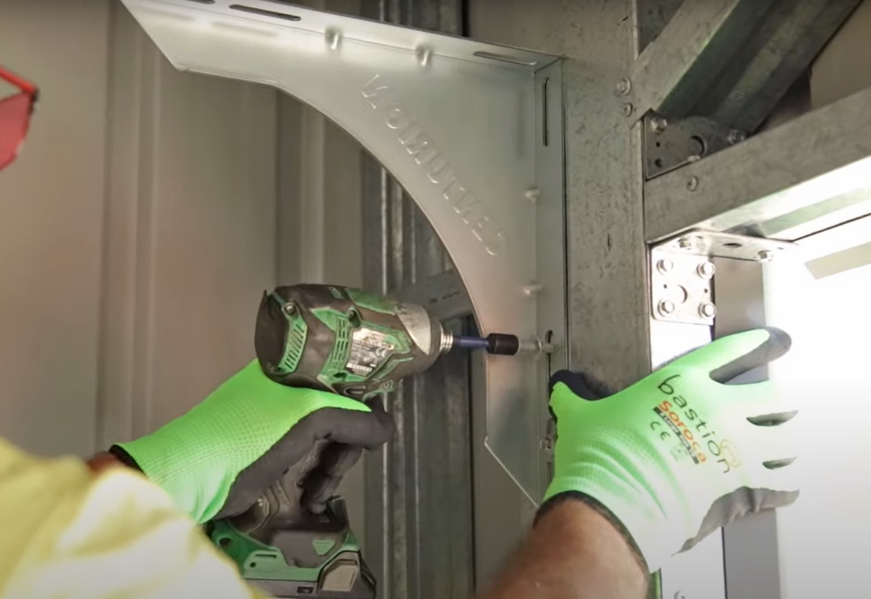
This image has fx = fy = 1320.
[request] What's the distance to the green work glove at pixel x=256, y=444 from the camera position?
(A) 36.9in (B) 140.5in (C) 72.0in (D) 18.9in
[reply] A
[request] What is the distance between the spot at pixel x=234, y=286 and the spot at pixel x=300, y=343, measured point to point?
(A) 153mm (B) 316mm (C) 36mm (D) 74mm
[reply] B
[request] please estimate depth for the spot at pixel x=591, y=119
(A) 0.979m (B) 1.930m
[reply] A
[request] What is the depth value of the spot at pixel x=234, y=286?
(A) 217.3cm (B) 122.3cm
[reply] B
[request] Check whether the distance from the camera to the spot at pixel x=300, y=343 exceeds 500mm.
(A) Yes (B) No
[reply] A
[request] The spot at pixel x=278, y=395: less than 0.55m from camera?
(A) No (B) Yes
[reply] A
